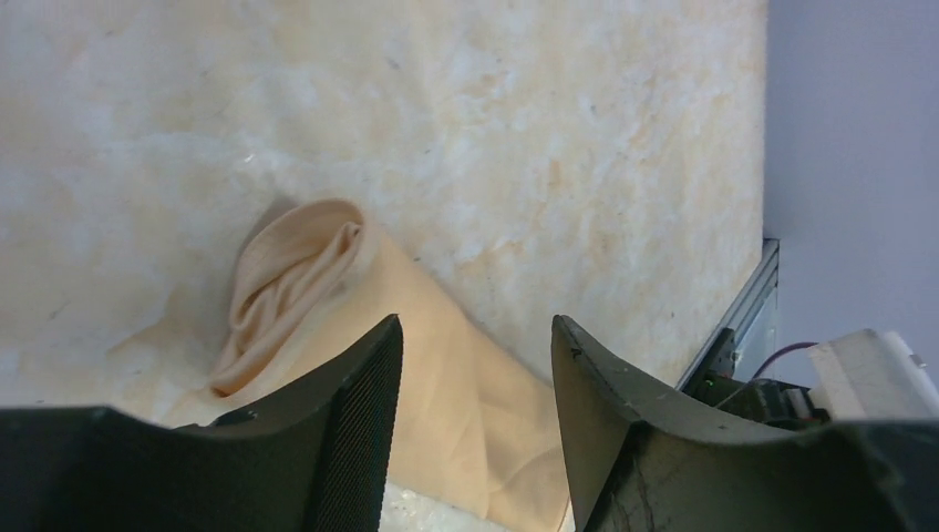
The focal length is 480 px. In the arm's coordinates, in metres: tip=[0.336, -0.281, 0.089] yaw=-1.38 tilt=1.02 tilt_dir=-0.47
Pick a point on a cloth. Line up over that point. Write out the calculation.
Cloth: at (327, 276)
Spot straight below the gripper: (378, 302)
Offset right in the image ≈ -0.023 m
Offset up in the image ≈ 0.014 m
Image right, in the arm's axes = (cos(yaw), sin(yaw)) = (cos(-1.38), sin(-1.38)) = (0.190, -0.982)
Image up, in the arm's axes = (-sin(yaw), cos(yaw)) = (0.982, 0.190)
Move = offset right * image right + offset up * image up = -0.023 * (0.190, -0.982) + 0.014 * (0.982, 0.190) = (0.009, 0.025) m
Goal = tip + move = (0.336, -0.281) + (0.009, 0.025) = (0.345, -0.256) m
Distance to move = sqrt(0.009^2 + 0.025^2) = 0.027 m
Lined up already (within 0.02 m)? 0.027 >= 0.02, so no
